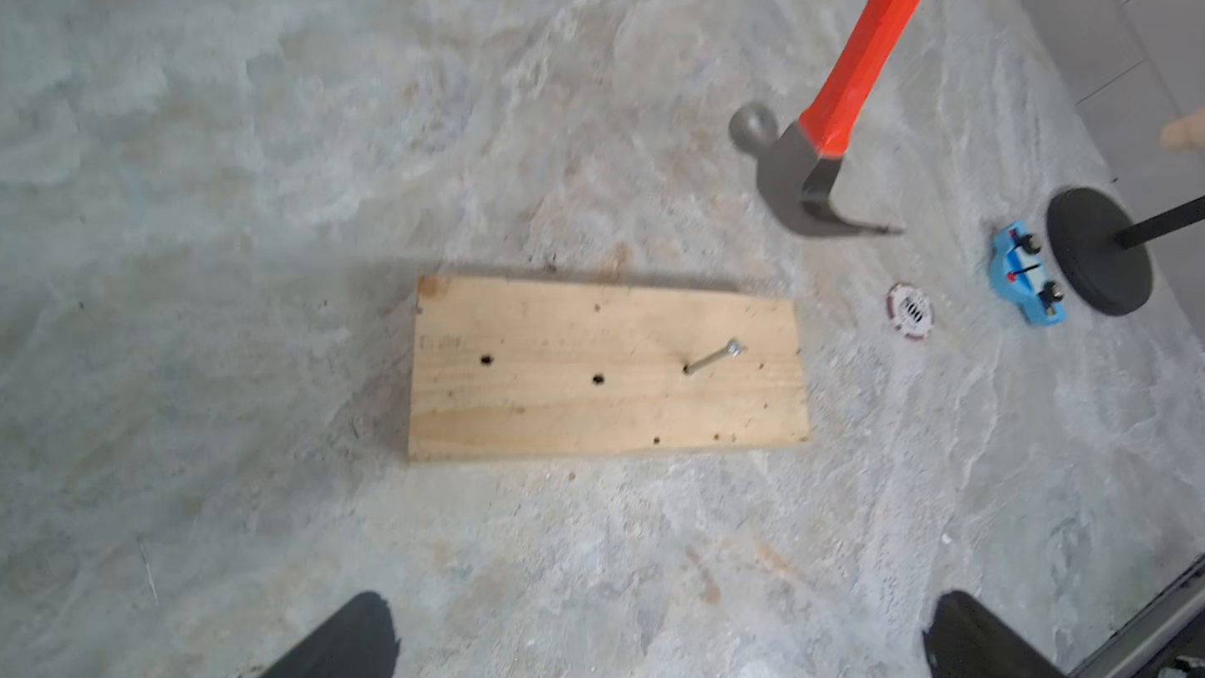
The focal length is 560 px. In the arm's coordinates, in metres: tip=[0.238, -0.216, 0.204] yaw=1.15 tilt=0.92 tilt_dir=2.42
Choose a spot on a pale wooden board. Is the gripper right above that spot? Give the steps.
Pale wooden board: at (528, 405)
Spot straight below the gripper: (513, 568)
Offset right in the image: about -0.005 m, after correcting for the viewing angle (in raw pixels, the point is right of the landing spot)
Offset up in the image: about 0.063 m
Image right, in the arm's axes = (cos(yaw), sin(yaw)) = (cos(1.15), sin(1.15)) = (0.408, 0.913)
Image up, in the arm's axes = (-sin(yaw), cos(yaw)) = (-0.913, 0.408)
Move = offset right * image right + offset up * image up = -0.005 * (0.408, 0.913) + 0.063 * (-0.913, 0.408) = (-0.060, 0.021) m
Target = tip + move = (0.238, -0.216) + (-0.060, 0.021) = (0.178, -0.195) m
Distance to move = sqrt((-0.060)^2 + 0.021^2) = 0.064 m
Lined up (within 0.02 m)? 0.064 >= 0.02, so no
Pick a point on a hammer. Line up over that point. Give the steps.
Hammer: at (800, 160)
Spot straight below the gripper: (513, 568)
Offset right in the image: about 0.083 m
Offset up in the image: about 0.145 m
Image right, in the arm's axes = (cos(yaw), sin(yaw)) = (cos(1.15), sin(1.15)) = (0.408, 0.913)
Image up, in the arm's axes = (-sin(yaw), cos(yaw)) = (-0.913, 0.408)
Move = offset right * image right + offset up * image up = 0.083 * (0.408, 0.913) + 0.145 * (-0.913, 0.408) = (-0.099, 0.135) m
Target = tip + move = (0.238, -0.216) + (-0.099, 0.135) = (0.139, -0.081) m
Distance to move = sqrt((-0.099)^2 + 0.135^2) = 0.167 m
Already lined up (within 0.02 m)? 0.167 >= 0.02, so no
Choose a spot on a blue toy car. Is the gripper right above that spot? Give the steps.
Blue toy car: at (1018, 279)
Spot straight below the gripper: (513, 568)
Offset right in the image: about 0.357 m
Offset up in the image: about 0.182 m
Image right, in the arm's axes = (cos(yaw), sin(yaw)) = (cos(1.15), sin(1.15)) = (0.408, 0.913)
Image up, in the arm's axes = (-sin(yaw), cos(yaw)) = (-0.913, 0.408)
Move = offset right * image right + offset up * image up = 0.357 * (0.408, 0.913) + 0.182 * (-0.913, 0.408) = (-0.021, 0.400) m
Target = tip + move = (0.238, -0.216) + (-0.021, 0.400) = (0.217, 0.184) m
Distance to move = sqrt((-0.021)^2 + 0.400^2) = 0.401 m
Lined up (within 0.02 m)? 0.401 >= 0.02, so no
